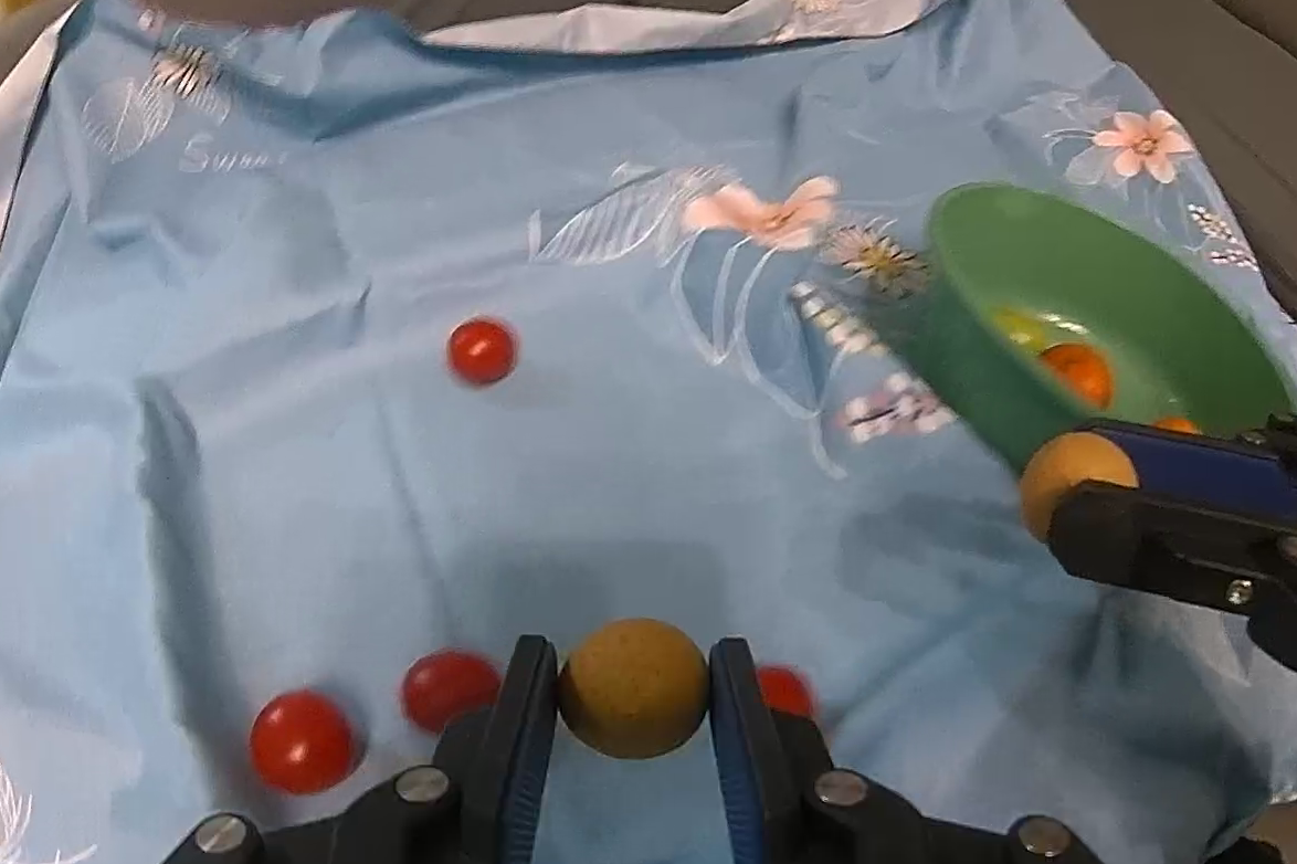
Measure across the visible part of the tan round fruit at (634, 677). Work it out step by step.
Actual size ≈ 2.4 cm
Opposite edges: (634, 619), (634, 759)
Size in pixels = 759 − 619 = 140 px
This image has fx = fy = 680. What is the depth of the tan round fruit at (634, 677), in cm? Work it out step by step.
Distance = focal length × actual size / size in pixels = 680 × 2.4 / 140 = 11.7 cm
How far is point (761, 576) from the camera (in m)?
0.23
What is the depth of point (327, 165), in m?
0.40
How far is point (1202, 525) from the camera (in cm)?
8.4
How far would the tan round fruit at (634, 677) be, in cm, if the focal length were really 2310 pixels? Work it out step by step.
Distance = focal length × actual size / size in pixels = 2310 × 2.4 / 140 = 39.6 cm
